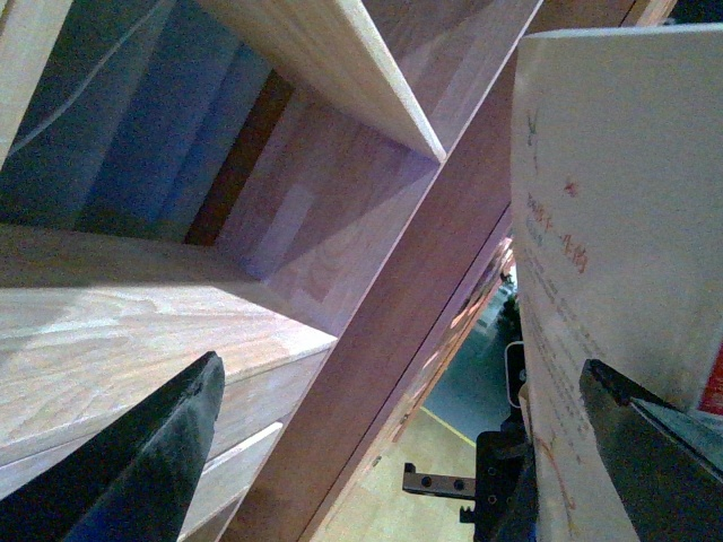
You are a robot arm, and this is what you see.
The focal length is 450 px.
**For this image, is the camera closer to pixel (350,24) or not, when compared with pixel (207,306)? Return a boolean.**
True

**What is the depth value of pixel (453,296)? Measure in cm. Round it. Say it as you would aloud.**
Eighty centimetres

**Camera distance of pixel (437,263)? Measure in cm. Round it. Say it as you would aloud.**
Eighty centimetres

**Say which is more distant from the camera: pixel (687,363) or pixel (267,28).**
Pixel (267,28)

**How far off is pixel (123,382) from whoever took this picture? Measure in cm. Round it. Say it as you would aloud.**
Thirty-six centimetres

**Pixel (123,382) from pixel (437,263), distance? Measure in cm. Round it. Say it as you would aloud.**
Fifty-six centimetres

